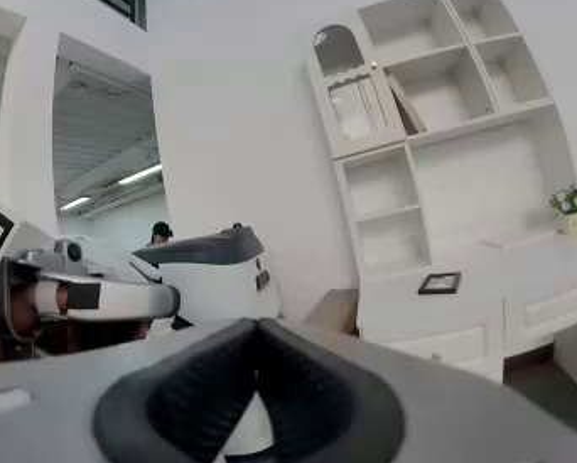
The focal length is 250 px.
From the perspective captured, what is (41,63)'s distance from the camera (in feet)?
2.470

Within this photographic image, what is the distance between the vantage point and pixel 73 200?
4.074 m

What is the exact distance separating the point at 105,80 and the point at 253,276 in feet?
6.081

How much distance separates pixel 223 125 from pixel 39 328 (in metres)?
1.473

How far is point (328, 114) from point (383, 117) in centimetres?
22.7

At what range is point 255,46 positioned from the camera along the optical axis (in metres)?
1.282

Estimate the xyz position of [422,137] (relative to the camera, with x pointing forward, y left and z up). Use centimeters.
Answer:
(94.1, -55.4, 36.3)

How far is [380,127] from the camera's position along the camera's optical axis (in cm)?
94.0

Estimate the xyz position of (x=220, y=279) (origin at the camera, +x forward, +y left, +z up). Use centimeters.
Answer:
(88.9, 24.0, -17.5)

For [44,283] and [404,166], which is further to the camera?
[404,166]

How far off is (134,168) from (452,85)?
4492mm

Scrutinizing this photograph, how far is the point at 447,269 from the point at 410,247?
0.298 m

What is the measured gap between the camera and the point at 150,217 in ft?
14.822

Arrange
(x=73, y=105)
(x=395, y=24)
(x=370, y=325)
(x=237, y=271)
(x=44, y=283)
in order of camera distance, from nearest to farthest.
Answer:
(x=44, y=283)
(x=370, y=325)
(x=237, y=271)
(x=395, y=24)
(x=73, y=105)

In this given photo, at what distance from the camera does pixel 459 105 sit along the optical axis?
104.8 cm

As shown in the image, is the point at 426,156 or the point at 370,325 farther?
the point at 426,156

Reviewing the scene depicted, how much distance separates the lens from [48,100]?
817 mm

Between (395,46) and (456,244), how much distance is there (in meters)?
1.042

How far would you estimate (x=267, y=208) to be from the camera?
139.9cm

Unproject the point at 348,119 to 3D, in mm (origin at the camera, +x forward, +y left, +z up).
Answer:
(977, -255, 454)

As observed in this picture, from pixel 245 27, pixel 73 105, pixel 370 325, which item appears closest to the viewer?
pixel 370 325

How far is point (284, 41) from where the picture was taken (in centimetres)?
122.7

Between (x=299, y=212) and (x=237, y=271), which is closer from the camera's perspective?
(x=237, y=271)
